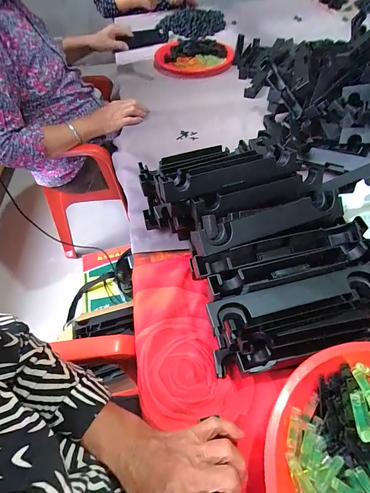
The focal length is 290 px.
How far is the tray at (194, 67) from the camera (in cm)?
93.7
